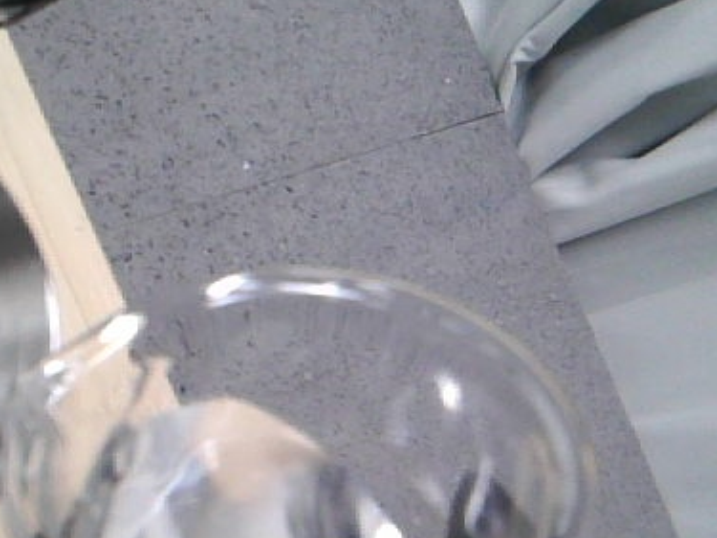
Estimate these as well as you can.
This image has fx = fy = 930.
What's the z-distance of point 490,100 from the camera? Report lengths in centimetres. 55.4 centimetres
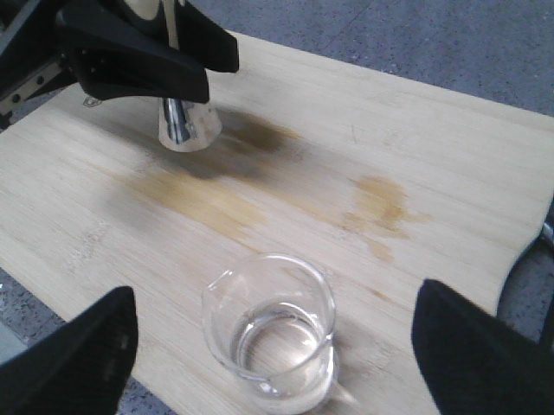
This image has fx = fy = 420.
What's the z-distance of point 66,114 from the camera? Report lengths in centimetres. 35.6 centimetres
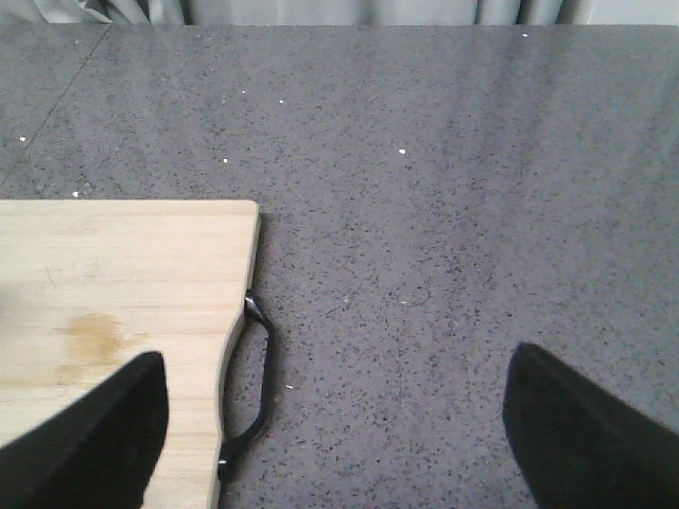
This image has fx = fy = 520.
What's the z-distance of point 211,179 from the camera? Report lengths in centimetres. 43.1 centimetres
